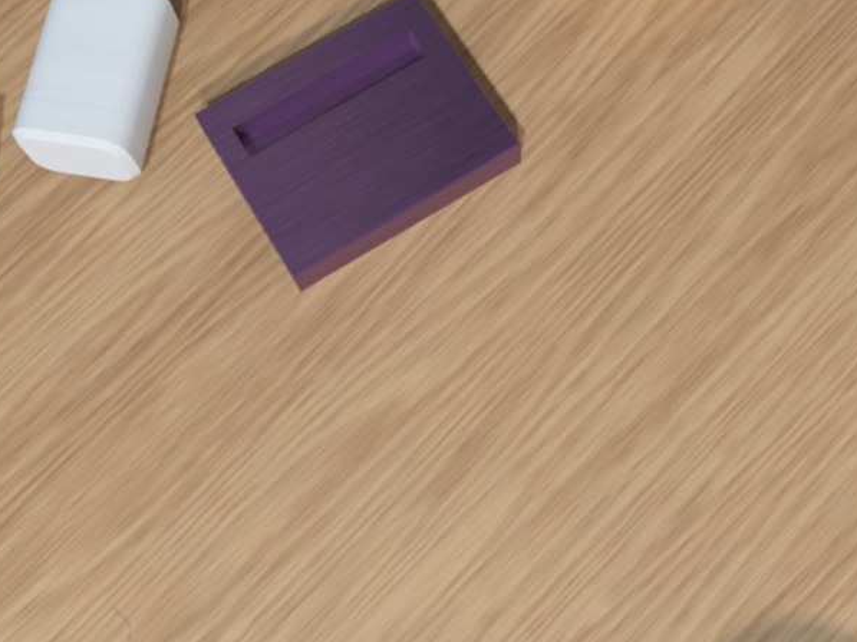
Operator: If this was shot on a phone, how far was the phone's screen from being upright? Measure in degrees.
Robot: 73
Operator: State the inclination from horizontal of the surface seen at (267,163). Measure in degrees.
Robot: 0
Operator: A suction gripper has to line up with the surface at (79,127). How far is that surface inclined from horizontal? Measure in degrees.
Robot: 0
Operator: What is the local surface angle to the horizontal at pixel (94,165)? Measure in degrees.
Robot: 90
